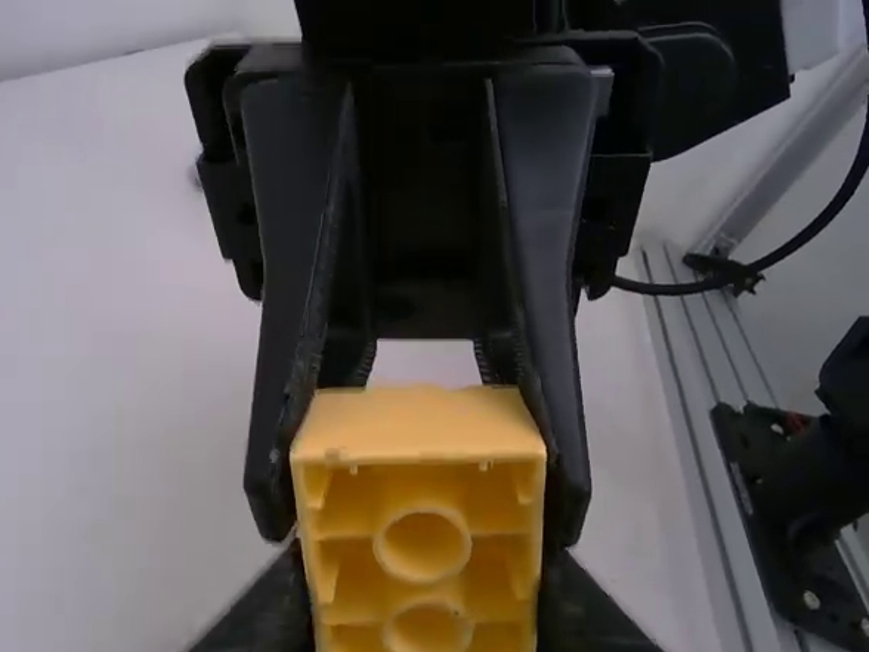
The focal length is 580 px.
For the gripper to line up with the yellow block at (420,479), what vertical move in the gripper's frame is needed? 0.025 meters up
